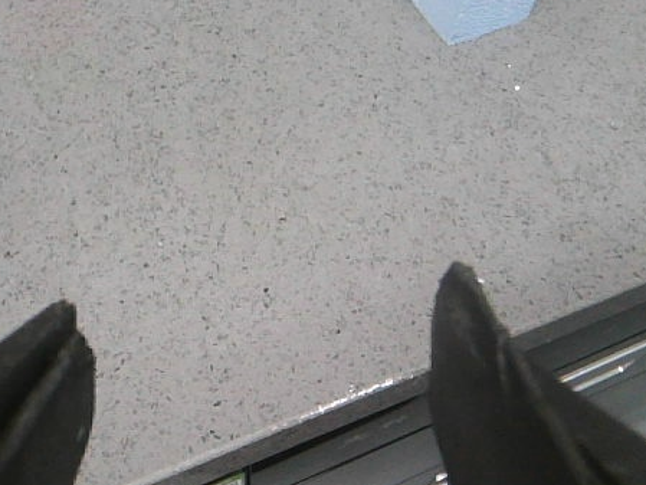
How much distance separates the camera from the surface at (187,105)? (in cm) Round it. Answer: 40
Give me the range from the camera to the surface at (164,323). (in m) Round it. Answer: 0.33
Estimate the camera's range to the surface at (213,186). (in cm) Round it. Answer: 37
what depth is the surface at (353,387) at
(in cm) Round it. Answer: 32
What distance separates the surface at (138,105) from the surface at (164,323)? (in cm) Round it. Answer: 14
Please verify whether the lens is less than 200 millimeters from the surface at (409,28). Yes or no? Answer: no
